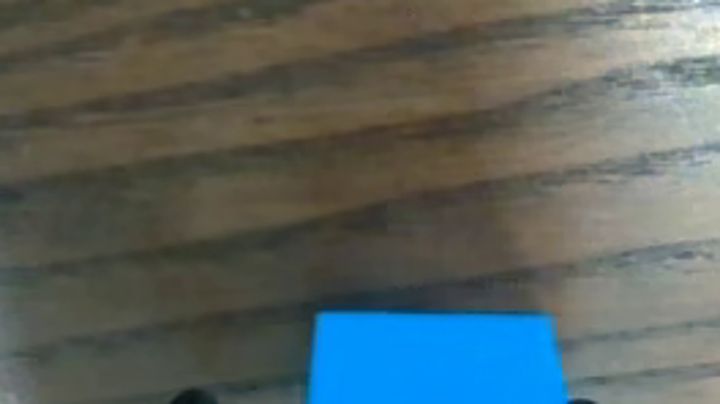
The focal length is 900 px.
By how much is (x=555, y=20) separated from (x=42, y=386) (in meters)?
0.071

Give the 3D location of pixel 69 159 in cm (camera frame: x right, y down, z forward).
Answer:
(-2.9, -0.4, 8.9)

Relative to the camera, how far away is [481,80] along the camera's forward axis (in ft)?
0.273

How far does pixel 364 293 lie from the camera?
9.7cm

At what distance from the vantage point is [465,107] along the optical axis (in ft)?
0.278

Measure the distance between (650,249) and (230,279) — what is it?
0.146 feet

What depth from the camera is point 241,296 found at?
0.319 ft

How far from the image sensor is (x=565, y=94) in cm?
8.4

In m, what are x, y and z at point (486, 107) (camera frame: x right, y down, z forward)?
(0.012, -0.009, 0.085)

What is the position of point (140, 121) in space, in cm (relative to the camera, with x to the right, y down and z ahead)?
(-2.1, -0.8, 8.6)

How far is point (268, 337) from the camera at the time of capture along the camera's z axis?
0.100 m

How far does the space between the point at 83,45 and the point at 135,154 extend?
12 millimetres

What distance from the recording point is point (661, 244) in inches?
3.65

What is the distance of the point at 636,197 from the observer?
0.090m

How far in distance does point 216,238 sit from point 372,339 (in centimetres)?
1.9

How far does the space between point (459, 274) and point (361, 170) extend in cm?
1.6

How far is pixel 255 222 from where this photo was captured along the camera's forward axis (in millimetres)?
92
